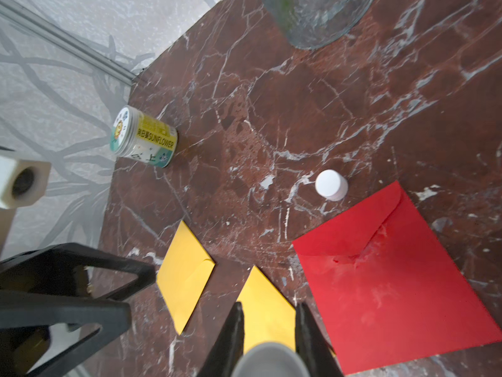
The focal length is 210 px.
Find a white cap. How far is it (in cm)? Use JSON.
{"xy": [330, 183], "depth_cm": 19.0}
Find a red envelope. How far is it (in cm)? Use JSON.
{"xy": [401, 309], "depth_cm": 15.8}
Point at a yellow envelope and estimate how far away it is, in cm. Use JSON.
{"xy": [186, 269], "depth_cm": 31.7}
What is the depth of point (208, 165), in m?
0.339
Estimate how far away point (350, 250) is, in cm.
18.4
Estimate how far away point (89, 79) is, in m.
0.614
